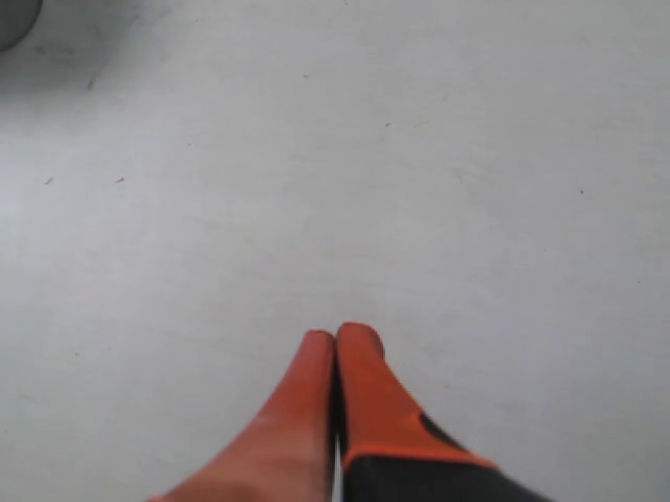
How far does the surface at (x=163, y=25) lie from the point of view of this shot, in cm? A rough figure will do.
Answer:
28cm.
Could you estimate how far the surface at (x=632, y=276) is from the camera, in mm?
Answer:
225mm.
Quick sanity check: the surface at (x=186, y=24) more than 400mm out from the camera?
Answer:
No.
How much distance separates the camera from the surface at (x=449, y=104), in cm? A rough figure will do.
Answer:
25cm.
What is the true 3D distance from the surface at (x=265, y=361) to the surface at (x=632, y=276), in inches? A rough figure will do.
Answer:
7in.
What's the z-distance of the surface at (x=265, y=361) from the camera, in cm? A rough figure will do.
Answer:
24cm.
